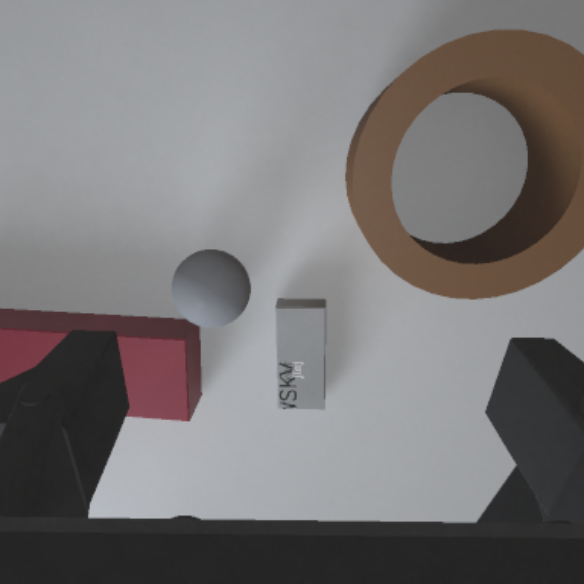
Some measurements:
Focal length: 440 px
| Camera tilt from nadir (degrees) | 18 |
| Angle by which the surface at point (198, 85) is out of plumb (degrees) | 90 |
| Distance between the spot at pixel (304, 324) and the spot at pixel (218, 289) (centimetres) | 5.6 |
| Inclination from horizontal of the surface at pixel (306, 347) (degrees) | 0 |
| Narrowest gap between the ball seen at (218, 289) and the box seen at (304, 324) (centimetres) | 1.5 |
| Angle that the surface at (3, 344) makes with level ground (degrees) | 0 |
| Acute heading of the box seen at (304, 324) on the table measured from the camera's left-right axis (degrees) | 89 |
